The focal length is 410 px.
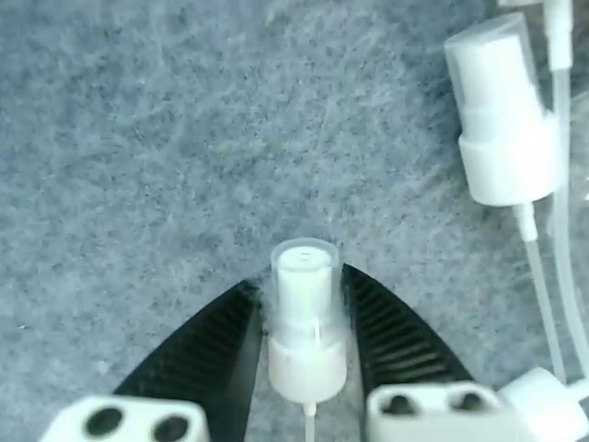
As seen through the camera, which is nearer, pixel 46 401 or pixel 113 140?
pixel 113 140

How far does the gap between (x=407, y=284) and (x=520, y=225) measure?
37 millimetres

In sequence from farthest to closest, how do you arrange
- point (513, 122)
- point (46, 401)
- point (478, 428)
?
point (46, 401), point (513, 122), point (478, 428)

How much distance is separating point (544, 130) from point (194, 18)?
0.091 metres

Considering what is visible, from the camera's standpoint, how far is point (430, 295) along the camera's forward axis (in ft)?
0.441

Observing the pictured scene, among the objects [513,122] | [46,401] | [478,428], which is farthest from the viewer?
[46,401]

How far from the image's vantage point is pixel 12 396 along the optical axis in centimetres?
15.7

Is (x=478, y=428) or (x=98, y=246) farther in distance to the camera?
(x=98, y=246)

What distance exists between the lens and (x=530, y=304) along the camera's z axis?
5.28 inches

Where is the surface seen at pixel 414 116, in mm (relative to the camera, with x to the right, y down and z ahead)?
(34, -29, 116)

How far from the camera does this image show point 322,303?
115mm

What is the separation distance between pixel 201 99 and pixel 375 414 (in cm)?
9.0

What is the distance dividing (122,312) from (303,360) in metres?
0.066

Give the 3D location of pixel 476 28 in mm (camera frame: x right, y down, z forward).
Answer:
(45, -47, 102)

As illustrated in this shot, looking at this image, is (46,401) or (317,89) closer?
(317,89)

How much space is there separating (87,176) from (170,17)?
0.172 ft

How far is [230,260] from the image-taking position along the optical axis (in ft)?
0.437

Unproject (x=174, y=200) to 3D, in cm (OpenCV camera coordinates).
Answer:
(-3.6, -0.6, 12.7)

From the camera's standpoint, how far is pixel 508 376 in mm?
144

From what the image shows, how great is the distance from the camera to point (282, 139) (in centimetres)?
11.9

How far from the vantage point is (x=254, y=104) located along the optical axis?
0.116m

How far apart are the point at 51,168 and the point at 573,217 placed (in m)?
0.157

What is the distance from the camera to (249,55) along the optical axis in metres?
0.112
